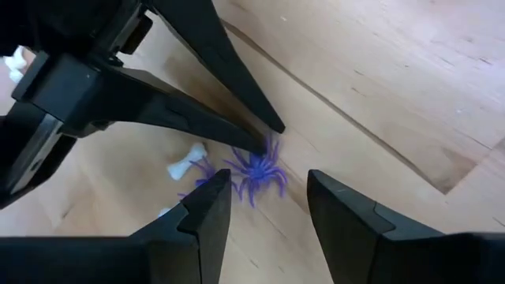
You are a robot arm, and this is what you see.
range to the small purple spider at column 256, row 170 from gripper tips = 2.0 centimeters.
